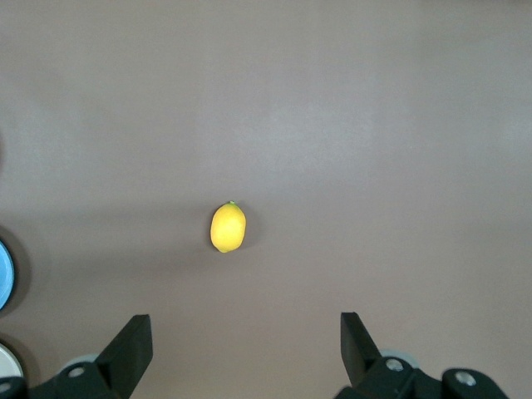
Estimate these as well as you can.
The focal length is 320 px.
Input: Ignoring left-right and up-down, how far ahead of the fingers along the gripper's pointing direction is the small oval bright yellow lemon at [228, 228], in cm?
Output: 38.5
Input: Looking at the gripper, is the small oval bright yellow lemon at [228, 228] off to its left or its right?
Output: left
